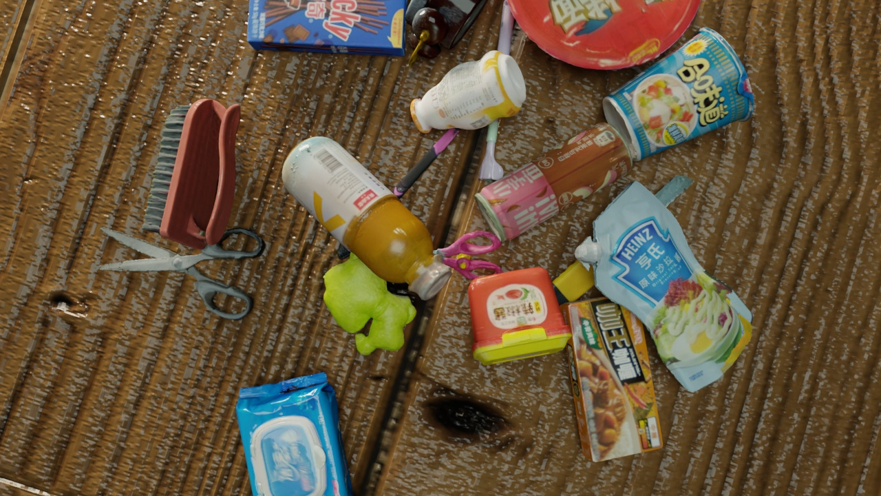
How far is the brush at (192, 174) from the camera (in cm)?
61.0
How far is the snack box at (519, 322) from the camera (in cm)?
60.4
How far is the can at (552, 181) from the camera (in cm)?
61.5
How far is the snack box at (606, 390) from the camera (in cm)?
61.8
